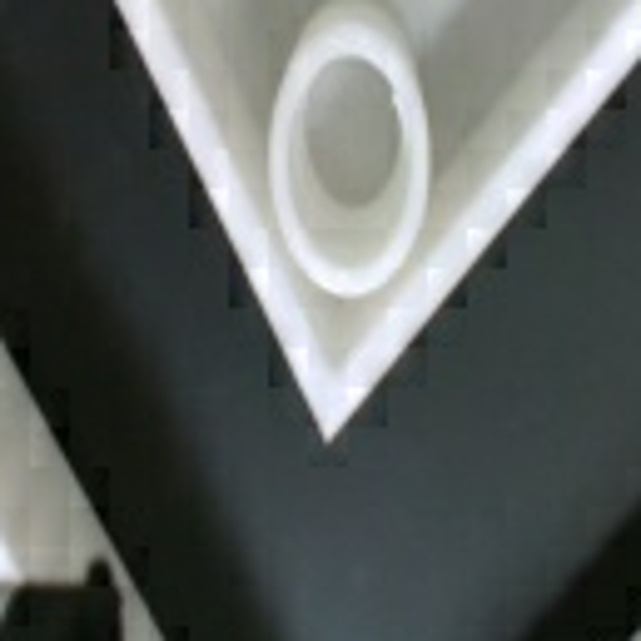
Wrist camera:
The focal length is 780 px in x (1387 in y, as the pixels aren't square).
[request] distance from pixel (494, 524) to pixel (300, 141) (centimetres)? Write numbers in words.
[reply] Eight centimetres.
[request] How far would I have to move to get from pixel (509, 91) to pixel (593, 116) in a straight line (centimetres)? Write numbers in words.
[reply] Two centimetres.
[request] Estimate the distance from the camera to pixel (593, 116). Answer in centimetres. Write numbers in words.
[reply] Nineteen centimetres.
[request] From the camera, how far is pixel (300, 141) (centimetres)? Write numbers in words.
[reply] Nineteen centimetres.
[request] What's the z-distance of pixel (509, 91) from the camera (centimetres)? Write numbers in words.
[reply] Nineteen centimetres.
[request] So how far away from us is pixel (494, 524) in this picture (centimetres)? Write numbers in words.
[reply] Twenty-one centimetres.
